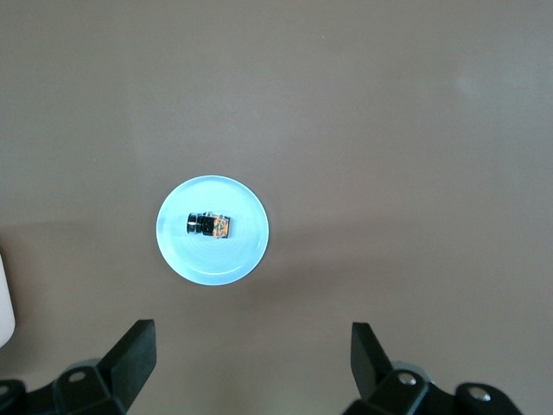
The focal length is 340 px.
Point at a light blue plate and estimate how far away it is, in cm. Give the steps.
Position in the image: (206, 259)
Endpoints: (156, 230), (268, 230)
Span in the image = 268 − 156 = 112 px
Actual span ≈ 18.4 cm
Depth = focal length × actual span / span in the image = 340 × 18.4 / 112 = 55.9 cm
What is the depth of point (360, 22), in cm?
54.4
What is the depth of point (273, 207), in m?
0.571
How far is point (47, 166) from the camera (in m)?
0.543
